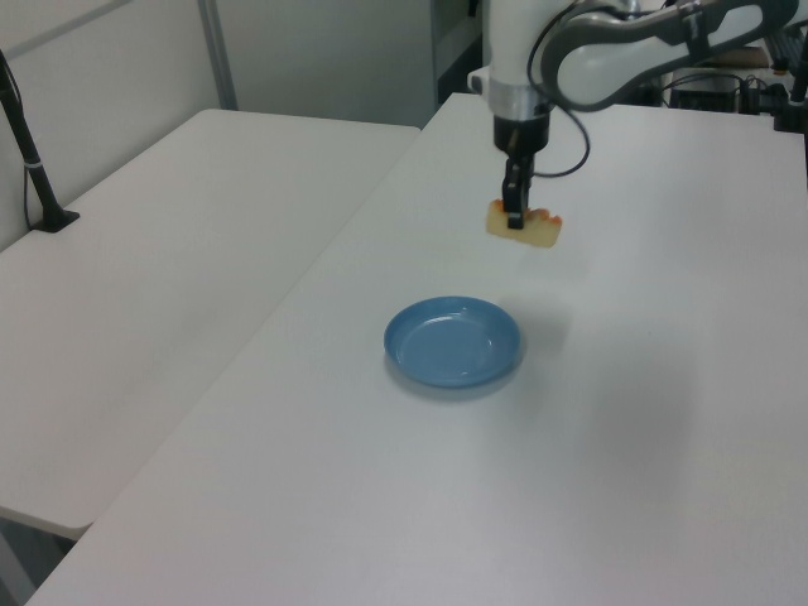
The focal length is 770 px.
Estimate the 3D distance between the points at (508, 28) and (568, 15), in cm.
7.1
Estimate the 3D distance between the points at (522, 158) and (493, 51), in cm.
14.7
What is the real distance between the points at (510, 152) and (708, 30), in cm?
29.8
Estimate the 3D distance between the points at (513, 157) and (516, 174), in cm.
2.4
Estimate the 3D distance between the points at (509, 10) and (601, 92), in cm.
15.4
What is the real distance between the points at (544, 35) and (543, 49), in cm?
1.7
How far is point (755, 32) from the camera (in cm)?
78.6
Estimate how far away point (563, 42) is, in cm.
83.2
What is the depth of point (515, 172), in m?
1.030
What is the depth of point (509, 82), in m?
0.949
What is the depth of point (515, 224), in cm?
109.8
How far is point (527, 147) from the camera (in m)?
1.010
